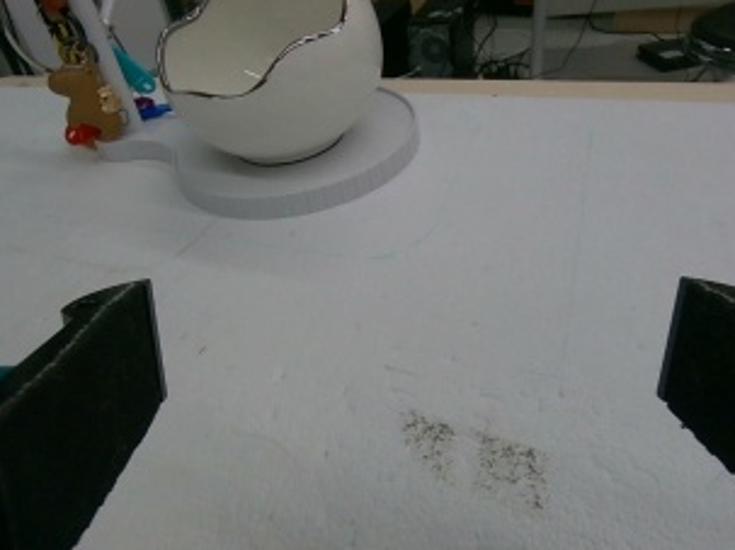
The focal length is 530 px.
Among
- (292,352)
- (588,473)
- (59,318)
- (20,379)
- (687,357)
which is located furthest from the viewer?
(59,318)

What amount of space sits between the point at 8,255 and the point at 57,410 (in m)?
0.31

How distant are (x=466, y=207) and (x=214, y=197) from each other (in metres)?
0.15

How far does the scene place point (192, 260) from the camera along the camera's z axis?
0.939ft

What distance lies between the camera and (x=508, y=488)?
170 millimetres

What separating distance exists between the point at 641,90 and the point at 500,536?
360 mm

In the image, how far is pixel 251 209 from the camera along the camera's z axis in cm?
30.7

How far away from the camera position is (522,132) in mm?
348

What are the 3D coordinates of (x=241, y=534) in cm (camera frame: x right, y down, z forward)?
(-4.1, 8.4, 16.8)

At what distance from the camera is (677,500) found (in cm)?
16.1

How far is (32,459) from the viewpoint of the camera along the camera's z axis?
0.06 metres

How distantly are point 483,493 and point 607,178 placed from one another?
0.20m

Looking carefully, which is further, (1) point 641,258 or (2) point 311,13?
(2) point 311,13

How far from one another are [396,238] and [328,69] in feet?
0.31

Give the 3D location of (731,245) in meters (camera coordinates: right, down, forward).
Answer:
(0.165, -0.013, 0.241)

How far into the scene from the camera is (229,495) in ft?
0.59

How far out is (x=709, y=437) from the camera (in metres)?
0.08

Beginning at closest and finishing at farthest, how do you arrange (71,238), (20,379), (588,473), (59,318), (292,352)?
(20,379) → (588,473) → (292,352) → (59,318) → (71,238)

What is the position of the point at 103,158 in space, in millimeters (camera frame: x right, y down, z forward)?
(-205, -90, 402)

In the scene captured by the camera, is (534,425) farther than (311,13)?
No

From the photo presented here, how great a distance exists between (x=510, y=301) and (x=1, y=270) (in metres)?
0.29

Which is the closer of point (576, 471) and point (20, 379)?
point (20, 379)

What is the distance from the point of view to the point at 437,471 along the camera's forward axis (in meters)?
0.18
